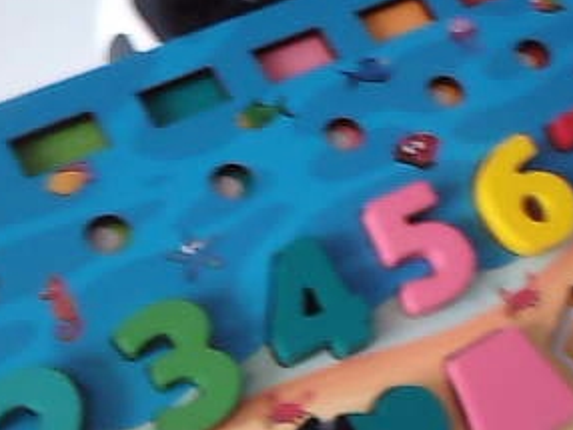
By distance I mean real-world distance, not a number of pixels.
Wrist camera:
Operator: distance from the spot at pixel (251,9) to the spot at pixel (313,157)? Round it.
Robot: Close to 3 inches.
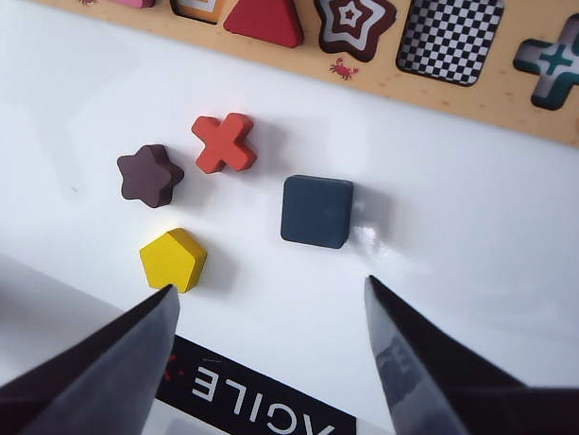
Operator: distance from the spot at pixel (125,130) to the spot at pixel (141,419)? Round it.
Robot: Close to 7 inches.
